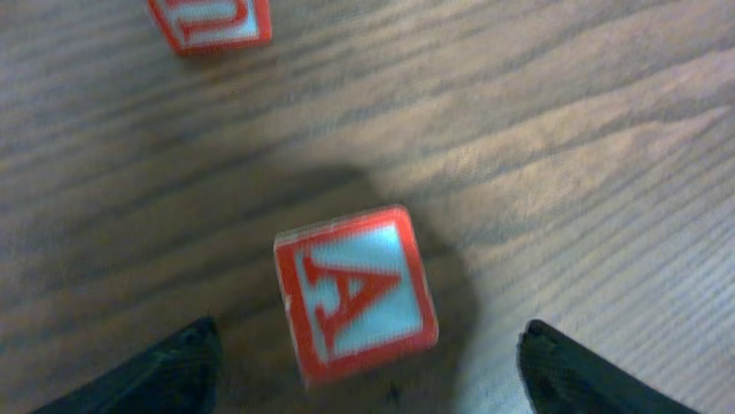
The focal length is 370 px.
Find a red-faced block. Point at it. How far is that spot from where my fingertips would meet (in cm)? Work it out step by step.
Where the fingertips would meet: pixel (366, 339), depth ~ 9.5 cm
Red-faced block: pixel (204, 24), depth ~ 10.2 cm
Ahead = object depth - fingertip depth = 10.2 - 9.5 = 0.7 cm
Right of the fingertips ~ -4.5 cm
Down from the fingertips ~ -8.4 cm
Total distance = sqrt(ahead**2 + right**2 + down**2) = sqrt(0.7**2 + (-4.5)**2 + (-8.4)**2) = 9.6 cm
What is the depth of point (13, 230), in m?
0.096
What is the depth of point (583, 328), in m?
0.119
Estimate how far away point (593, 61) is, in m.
0.139
